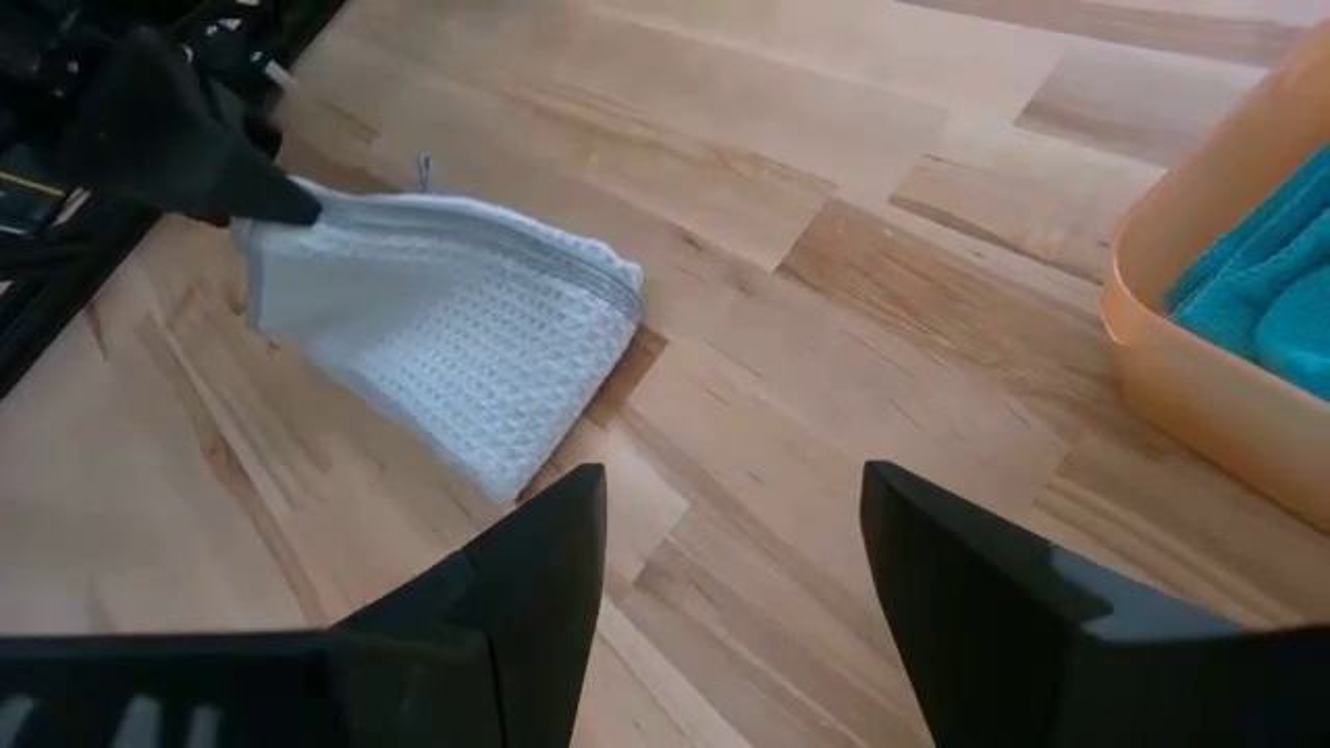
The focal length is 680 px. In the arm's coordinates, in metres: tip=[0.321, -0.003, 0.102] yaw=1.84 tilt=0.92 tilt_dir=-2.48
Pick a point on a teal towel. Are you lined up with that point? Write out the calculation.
Teal towel: at (1262, 262)
Going straight down, the gripper lands at: (882, 593)
Gap right in the picture ≈ 0.103 m
Gap up in the picture ≈ 0.062 m
Picture right, in the arm's axes = (cos(yaw), sin(yaw)) = (cos(1.84), sin(1.84)) = (-0.266, 0.964)
Picture up, in the arm's axes = (-sin(yaw), cos(yaw)) = (-0.964, -0.266)
Move = gap right × picture right + gap up × picture up = 0.103 × (-0.266, 0.964) + 0.062 × (-0.964, -0.266) = (-0.087, 0.083) m
New position = tip + move = (0.321, -0.003) + (-0.087, 0.083) = (0.234, 0.080) m
Distance to move = √((-0.087)² + 0.083²) = 0.120 m
Lined up (within 0.02 m)? 0.120 ≥ 0.02, so no
